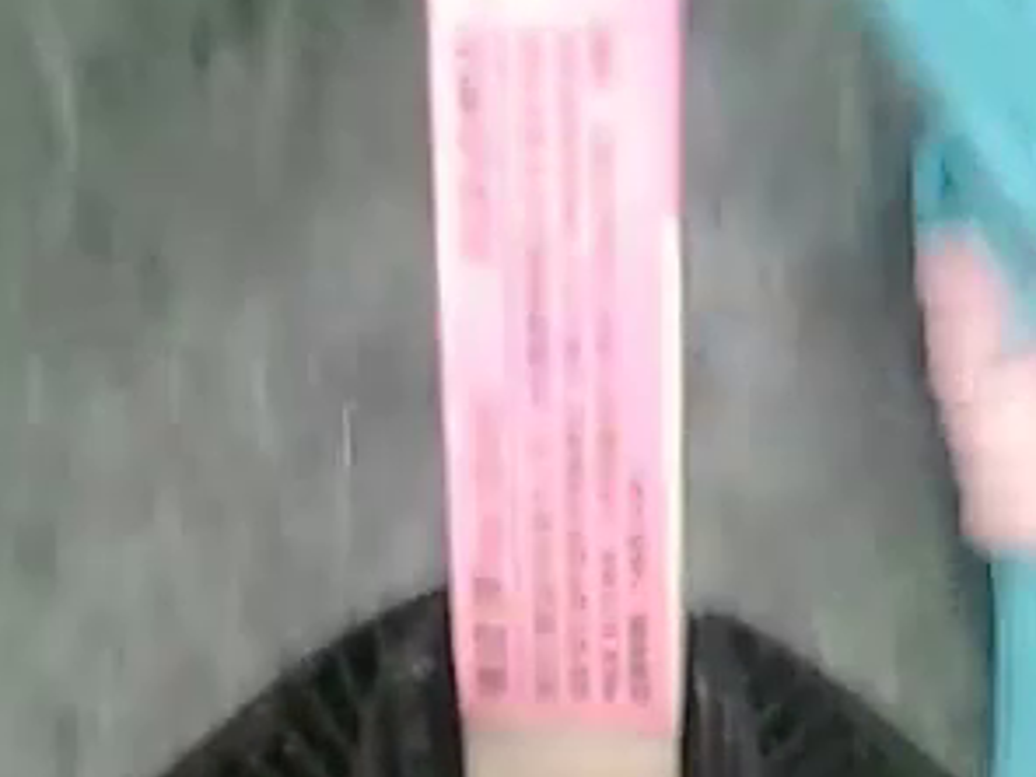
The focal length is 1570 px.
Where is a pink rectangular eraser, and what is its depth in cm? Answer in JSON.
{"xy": [554, 29], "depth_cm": 8.9}
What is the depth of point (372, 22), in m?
0.168
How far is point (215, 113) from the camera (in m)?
0.169
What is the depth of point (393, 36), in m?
0.168
